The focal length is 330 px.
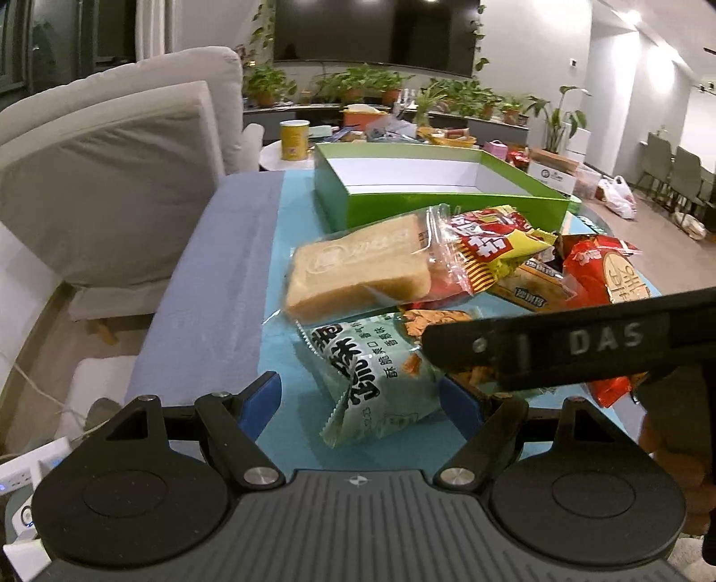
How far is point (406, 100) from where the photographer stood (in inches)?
89.79

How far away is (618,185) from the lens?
2.161 meters

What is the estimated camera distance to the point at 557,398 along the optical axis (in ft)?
0.655

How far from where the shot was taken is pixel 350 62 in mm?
2058

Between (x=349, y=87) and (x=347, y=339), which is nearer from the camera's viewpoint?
(x=347, y=339)

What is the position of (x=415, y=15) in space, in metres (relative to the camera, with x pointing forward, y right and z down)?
(1.850, 0.435, -2.167)

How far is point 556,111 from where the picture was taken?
229.6 cm

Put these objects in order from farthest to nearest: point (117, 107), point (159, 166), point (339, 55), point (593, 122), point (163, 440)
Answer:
point (593, 122), point (339, 55), point (159, 166), point (117, 107), point (163, 440)

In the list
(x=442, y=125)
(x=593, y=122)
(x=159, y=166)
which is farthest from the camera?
(x=593, y=122)

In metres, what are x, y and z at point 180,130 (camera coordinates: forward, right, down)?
(0.408, -0.269, -0.255)

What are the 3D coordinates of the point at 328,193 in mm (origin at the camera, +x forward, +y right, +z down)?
(361, -34, -118)

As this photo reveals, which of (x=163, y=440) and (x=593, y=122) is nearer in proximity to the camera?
(x=163, y=440)

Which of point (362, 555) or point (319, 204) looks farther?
point (319, 204)

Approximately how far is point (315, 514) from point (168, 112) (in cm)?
52.1

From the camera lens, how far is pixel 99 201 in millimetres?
467

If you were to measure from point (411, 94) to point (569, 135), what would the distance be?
152.5 centimetres

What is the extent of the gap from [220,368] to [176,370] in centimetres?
3.3

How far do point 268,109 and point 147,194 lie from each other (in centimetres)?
192.0

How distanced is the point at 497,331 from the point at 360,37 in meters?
2.675

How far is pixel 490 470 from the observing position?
2.41 inches

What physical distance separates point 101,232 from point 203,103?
37.6 cm

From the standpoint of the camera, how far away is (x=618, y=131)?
2734mm

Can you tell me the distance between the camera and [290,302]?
233 millimetres
